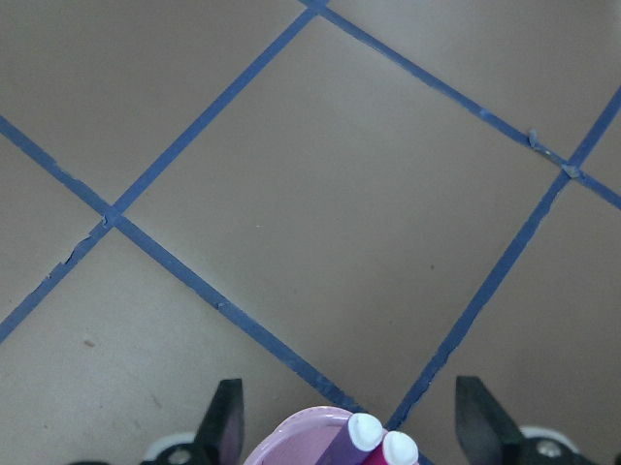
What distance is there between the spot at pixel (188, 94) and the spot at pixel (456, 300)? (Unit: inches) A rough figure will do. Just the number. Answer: 10
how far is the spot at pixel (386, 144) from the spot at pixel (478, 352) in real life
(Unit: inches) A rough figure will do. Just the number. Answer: 6
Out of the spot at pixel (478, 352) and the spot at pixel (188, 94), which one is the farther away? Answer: spot at pixel (188, 94)
